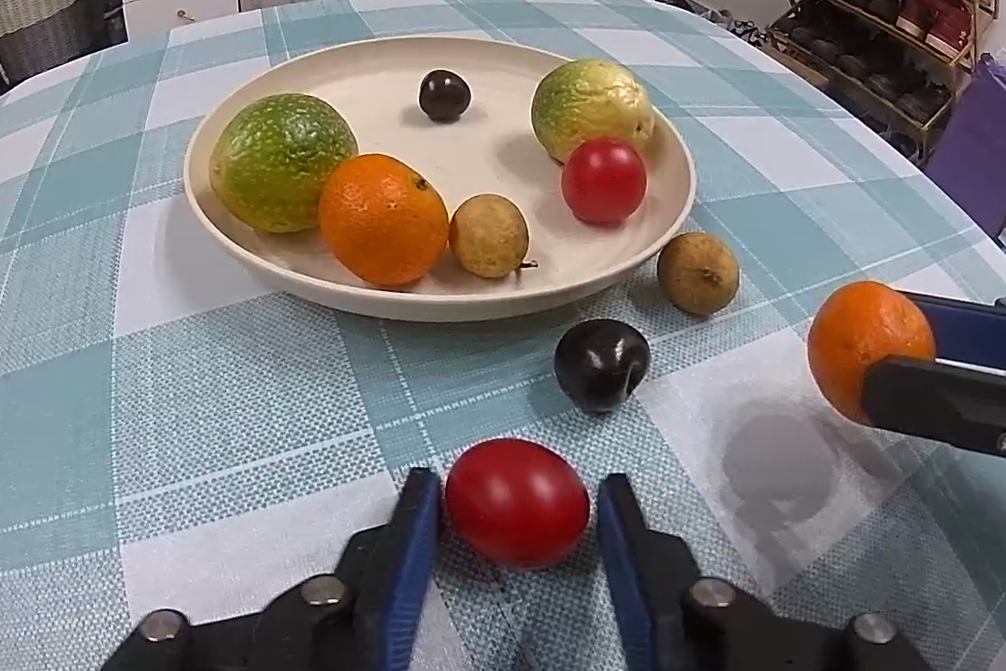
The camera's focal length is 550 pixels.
Query: For reaching the dark purple fruit at <600, 358>, does the yellow-green fruit at <271, 164> go up or down in the picture?
Result: down
Query: On the image's horizontal axis, does the cream plate at <371, 83> fall left or right of the dark purple fruit at <600, 358>?
Result: left
Query: As the image shows it, is the dark purple fruit at <600, 358> left or right of the yellow-green fruit at <271, 164>?
Result: right
Query: As seen in the frame, should the cream plate at <371, 83> be carried up or down to reach the dark purple fruit at <600, 358>?
Result: down
Query: Is the dark purple fruit at <600, 358> too wide to fit in a gripper that opens to 1.7 inches?
Result: No
Query: Does sliding the cream plate at <371, 83> across to the yellow-green fruit at <271, 164> bring it closer to the camera or take it farther from the camera?
Result: closer
Query: Along the camera's depth axis, is the dark purple fruit at <600, 358> farther or closer than the cream plate at <371, 83>?
Result: closer
